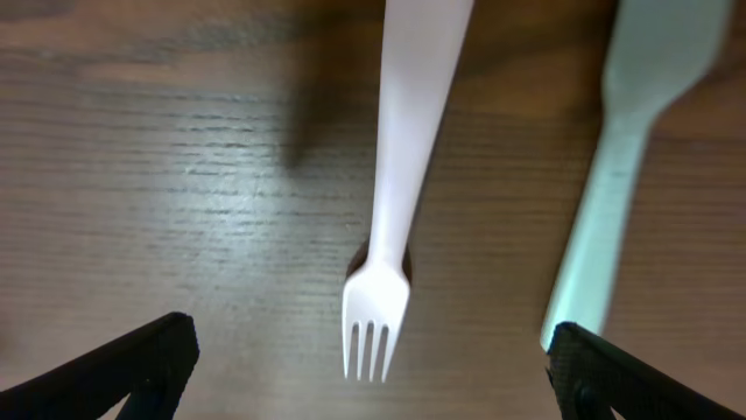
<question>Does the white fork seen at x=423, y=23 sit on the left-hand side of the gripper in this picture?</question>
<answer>no</answer>
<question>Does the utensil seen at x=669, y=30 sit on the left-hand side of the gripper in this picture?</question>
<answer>no</answer>
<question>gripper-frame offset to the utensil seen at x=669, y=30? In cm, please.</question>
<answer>right: 7.4, up: 7.3, forward: 3.2</answer>
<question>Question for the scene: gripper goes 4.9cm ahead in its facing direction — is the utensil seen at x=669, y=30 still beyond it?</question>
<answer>no</answer>
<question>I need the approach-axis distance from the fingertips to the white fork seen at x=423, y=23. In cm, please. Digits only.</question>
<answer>3.6</answer>
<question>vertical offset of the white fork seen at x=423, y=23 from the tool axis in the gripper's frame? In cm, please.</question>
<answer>up: 7.4</answer>
